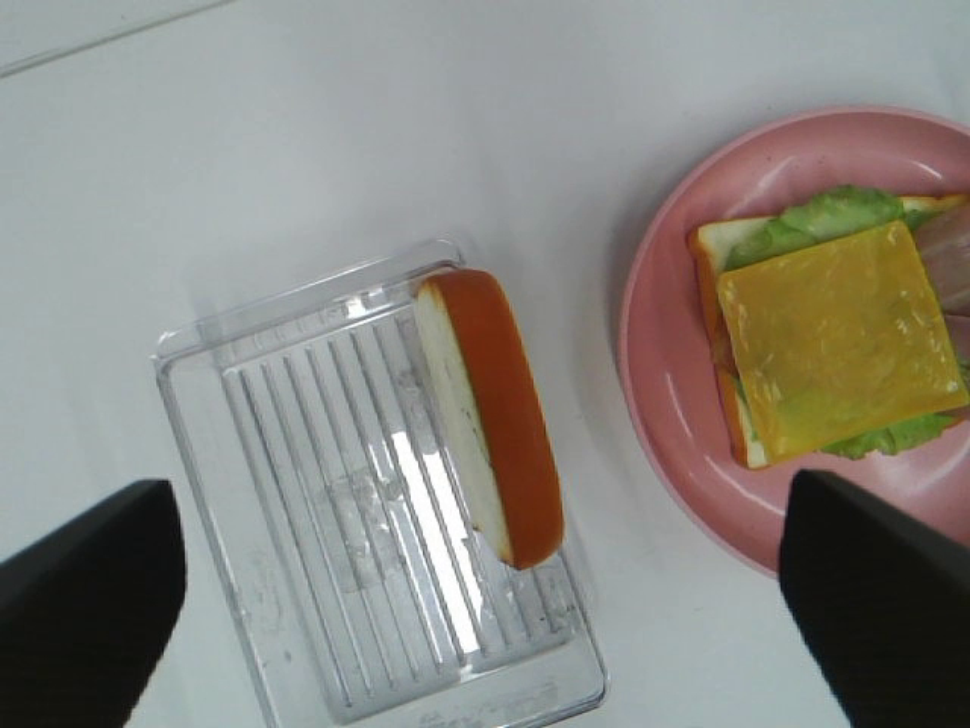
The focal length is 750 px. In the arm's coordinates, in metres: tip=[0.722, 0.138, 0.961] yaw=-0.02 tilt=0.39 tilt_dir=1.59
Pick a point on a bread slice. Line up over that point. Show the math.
Bread slice: pixel (479, 372)
Spot straight below the gripper: (480, 451)
Gap right in the image ≈ 0.000 m
Gap up in the image ≈ 0.022 m
Image right, in the arm's axes = (cos(yaw), sin(yaw)) = (cos(-0.02), sin(-0.02)) = (1.000, -0.020)
Image up, in the arm's axes = (-sin(yaw), cos(yaw)) = (0.020, 1.000)
Move = gap right × image right + gap up × image up = 0.000 × (1.000, -0.020) + 0.022 × (0.020, 1.000) = (0.000, 0.022) m
Target = tip + move = (0.722, 0.138) + (0.000, 0.022) = (0.722, 0.160) m
Distance to move = √(0.000² + 0.022²) = 0.022 m
Lined up before the move (within 0.02 m)? 0.022 ≥ 0.02, so no
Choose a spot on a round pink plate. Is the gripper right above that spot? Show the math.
Round pink plate: pixel (898, 150)
Spot straight below the gripper: (480, 451)
Gap right in the image ≈ 0.185 m
Gap up in the image ≈ 0.121 m
Image right, in the arm's axes = (cos(yaw), sin(yaw)) = (cos(-0.02), sin(-0.02)) = (1.000, -0.020)
Image up, in the arm's axes = (-sin(yaw), cos(yaw)) = (0.020, 1.000)
Move = gap right × image right + gap up × image up = 0.185 × (1.000, -0.020) + 0.121 × (0.020, 1.000) = (0.187, 0.117) m
Target = tip + move = (0.722, 0.138) + (0.187, 0.117) = (0.909, 0.255) m
Distance to move = √(0.187² + 0.117²) = 0.221 m
Lined up (within 0.02 m)? 0.221 ≥ 0.02, so no
